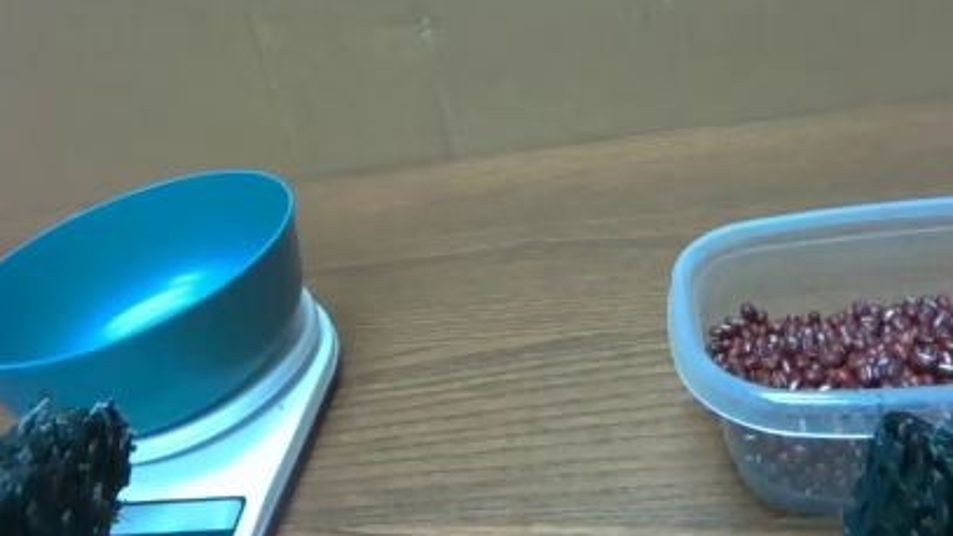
Sideways distance, fingertips to the bowl located at <148, 345> (mm)?
Answer:
left: 144
I need to point straight at the scale located at <216, 464>. How much left/right, how much up/down (mm)?
Answer:
left: 129, then down: 191
What's the approach distance from the fingertips to the bowl located at <148, 345> (mm)?
Answer:
179
Please estimate how far the scale located at <216, 464> lies ahead of the gripper tips along its pointing axis. Give it in mm.
Answer:
182
